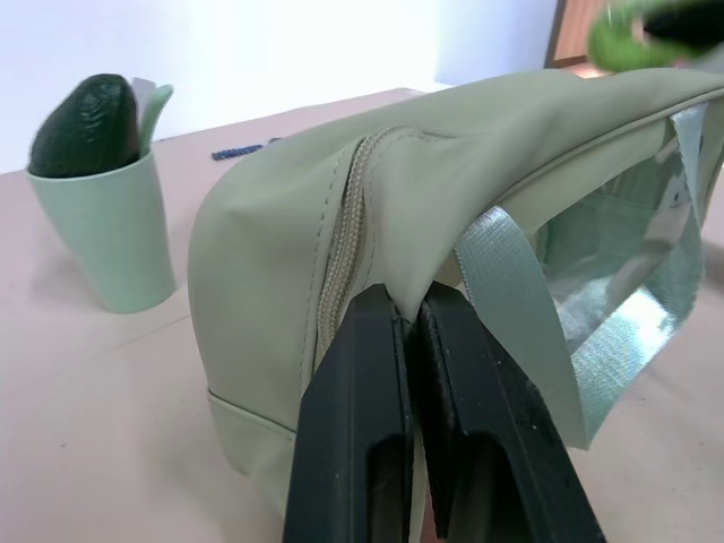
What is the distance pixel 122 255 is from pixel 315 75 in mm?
550

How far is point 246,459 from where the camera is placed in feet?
0.49

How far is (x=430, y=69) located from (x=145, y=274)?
759 mm

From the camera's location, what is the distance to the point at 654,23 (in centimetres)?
27.2

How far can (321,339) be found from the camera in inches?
4.45

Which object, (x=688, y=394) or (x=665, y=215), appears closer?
(x=665, y=215)

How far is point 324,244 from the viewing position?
10.8 centimetres

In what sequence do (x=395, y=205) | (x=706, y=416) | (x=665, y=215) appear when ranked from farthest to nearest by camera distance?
(x=706, y=416), (x=665, y=215), (x=395, y=205)

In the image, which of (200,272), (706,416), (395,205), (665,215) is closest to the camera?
(395,205)

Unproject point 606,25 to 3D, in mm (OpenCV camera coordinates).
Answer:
(153, -155, 279)

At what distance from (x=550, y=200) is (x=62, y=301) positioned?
12.98 inches

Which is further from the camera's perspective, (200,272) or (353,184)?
(200,272)

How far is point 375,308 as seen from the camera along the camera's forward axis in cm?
8.2

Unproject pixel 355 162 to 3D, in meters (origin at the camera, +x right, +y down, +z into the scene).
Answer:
(-0.002, -0.026, 0.106)

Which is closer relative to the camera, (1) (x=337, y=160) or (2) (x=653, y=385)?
(1) (x=337, y=160)

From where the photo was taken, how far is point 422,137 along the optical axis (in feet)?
0.35

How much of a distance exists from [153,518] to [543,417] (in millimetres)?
193

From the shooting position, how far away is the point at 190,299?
13.5 cm

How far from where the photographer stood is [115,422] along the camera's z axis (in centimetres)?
23.1

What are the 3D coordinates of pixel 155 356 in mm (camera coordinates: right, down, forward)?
(-127, 52, 272)

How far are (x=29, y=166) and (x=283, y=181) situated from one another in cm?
21.4

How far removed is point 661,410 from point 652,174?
130 mm

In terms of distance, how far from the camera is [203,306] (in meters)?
0.13
